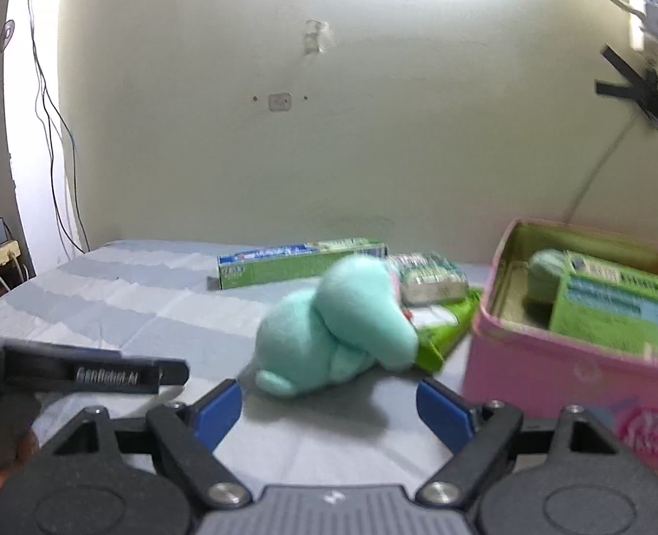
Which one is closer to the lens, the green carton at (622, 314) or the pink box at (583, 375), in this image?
The pink box

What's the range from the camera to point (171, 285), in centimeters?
40.9 centimeters

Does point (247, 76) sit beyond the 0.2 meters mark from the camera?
Yes

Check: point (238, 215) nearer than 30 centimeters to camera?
No

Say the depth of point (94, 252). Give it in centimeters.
57.2 centimeters

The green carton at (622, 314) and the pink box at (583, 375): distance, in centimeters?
10.6 centimeters

